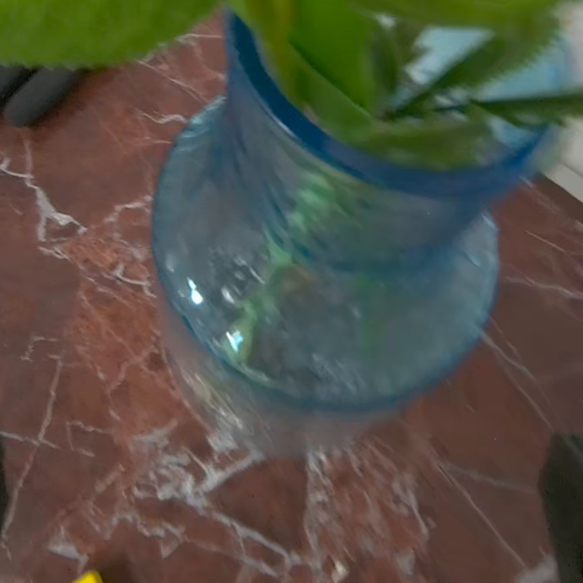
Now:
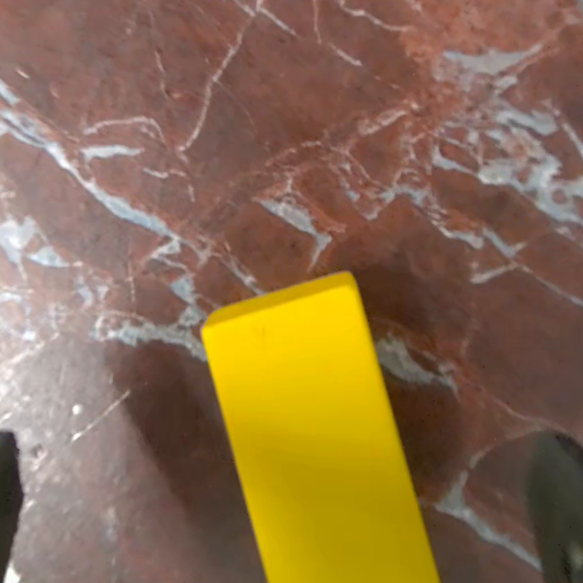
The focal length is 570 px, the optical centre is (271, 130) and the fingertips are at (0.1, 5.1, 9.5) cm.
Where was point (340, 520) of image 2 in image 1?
out of view
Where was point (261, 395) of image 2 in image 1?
out of view
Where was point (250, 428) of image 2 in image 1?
out of view
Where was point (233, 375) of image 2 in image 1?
out of view
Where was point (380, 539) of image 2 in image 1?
out of view
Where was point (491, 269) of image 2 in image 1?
[170, 546]
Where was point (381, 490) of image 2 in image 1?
out of view
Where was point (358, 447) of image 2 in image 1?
out of view
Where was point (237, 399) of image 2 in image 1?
out of view
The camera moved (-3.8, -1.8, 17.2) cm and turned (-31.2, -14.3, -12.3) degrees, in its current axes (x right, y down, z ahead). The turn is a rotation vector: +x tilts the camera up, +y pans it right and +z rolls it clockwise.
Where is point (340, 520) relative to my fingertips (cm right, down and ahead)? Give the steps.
In image 1: out of view, so can't triangulate
Depth ≈ 10.4 cm
Right of the camera ≈ 1.3 cm
Down from the camera ≈ 6.6 cm
Offset = (right, down, depth) - fingertips = (1.3, 6.6, 10.4) - (0.1, 5.1, 9.5) = (1.2, 1.5, 0.9) cm
Would closing now pinch that exact spot? no
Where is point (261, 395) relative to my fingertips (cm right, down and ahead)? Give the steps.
In image 1: out of view, so can't triangulate
Depth ≈ 10.5 cm
Right of the camera ≈ -0.2 cm
Down from the camera ≈ 4.6 cm
Offset = (right, down, depth) - fingertips = (-0.2, 4.6, 10.5) - (0.1, 5.1, 9.5) = (-0.3, -0.5, 1.0) cm
Would closing now pinch that exact spot? maybe
